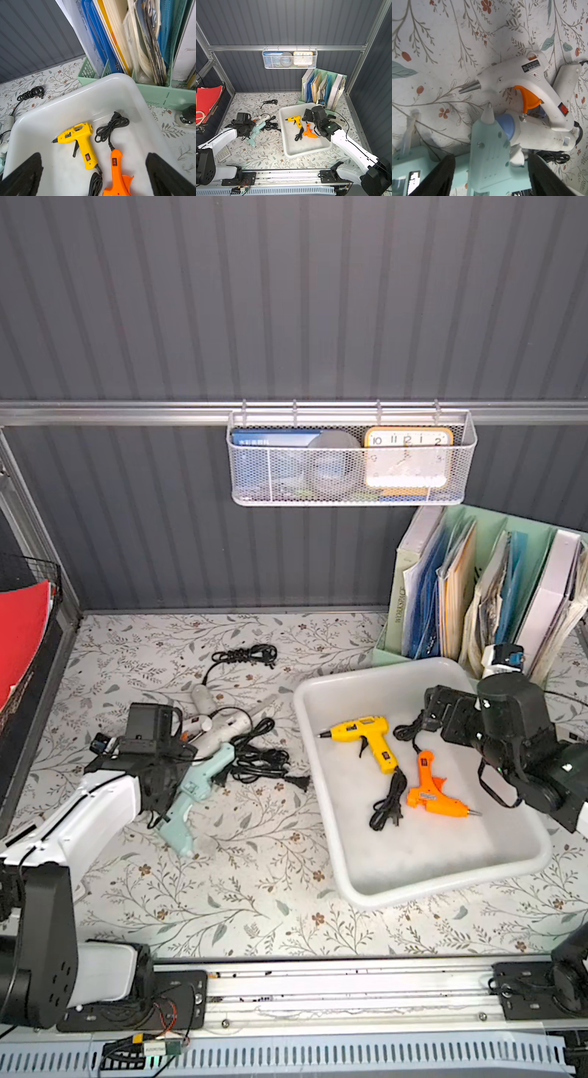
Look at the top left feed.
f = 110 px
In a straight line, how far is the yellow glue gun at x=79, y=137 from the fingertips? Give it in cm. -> It measures 22.6 centimetres.
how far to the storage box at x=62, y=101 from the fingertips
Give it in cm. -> The storage box at x=62, y=101 is 19.6 centimetres away.
